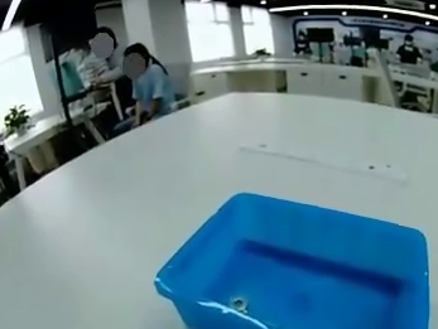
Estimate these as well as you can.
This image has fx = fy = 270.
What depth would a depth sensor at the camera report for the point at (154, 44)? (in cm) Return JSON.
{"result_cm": 367.3}
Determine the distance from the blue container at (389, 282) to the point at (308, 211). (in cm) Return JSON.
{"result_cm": 9.5}
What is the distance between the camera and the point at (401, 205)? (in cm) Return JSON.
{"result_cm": 27.4}
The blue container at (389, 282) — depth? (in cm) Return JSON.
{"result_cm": 17.1}
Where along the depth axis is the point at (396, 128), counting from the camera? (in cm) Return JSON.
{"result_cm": 54.3}
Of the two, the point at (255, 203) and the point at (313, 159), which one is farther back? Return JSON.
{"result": "point at (313, 159)"}
